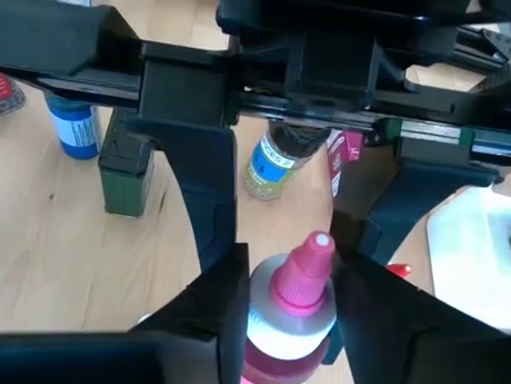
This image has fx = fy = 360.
will need to grip the red cap @ [299, 278], how wide is it
Answer in metres. Number only.
=> 0.012
